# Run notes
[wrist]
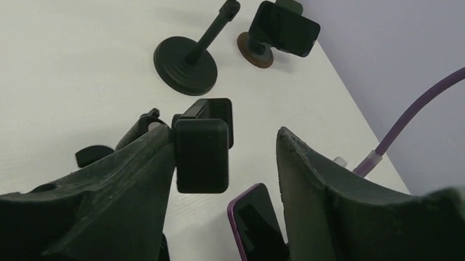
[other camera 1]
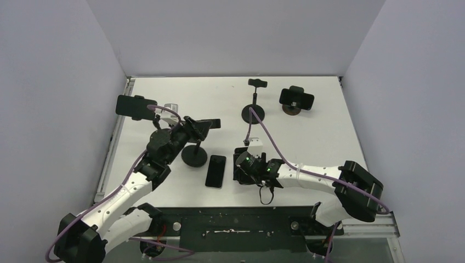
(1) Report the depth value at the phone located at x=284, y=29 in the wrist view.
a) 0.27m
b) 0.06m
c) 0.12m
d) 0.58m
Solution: d
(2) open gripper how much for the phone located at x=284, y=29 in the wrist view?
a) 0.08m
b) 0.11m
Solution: a
